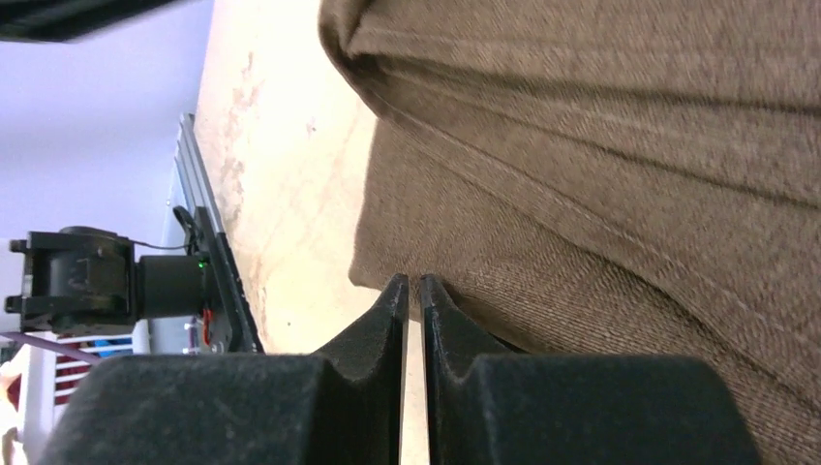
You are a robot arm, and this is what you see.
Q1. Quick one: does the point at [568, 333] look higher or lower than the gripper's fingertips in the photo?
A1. Lower

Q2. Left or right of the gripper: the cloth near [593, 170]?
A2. Right

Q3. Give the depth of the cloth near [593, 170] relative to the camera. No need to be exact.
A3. 12 cm

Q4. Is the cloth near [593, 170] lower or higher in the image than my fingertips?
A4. Higher

